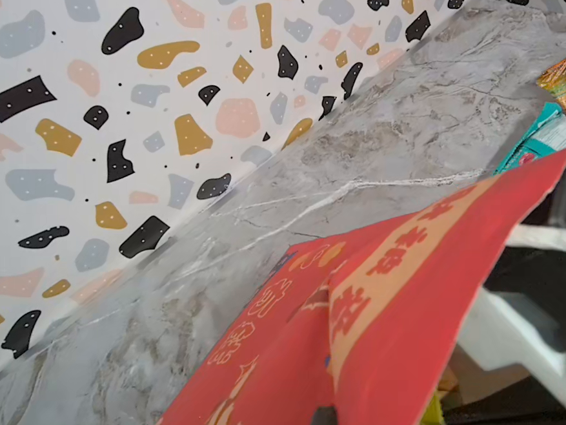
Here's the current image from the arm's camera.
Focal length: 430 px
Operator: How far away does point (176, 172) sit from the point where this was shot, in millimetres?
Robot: 533 mm
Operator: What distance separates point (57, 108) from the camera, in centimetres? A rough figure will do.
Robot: 44 cm
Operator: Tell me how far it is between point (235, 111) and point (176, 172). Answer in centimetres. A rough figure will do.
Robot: 10 cm
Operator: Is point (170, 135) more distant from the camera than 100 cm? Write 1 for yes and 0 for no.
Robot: 0
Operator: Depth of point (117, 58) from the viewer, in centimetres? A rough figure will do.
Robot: 44 cm
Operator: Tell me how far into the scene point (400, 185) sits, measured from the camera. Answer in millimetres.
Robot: 466 mm
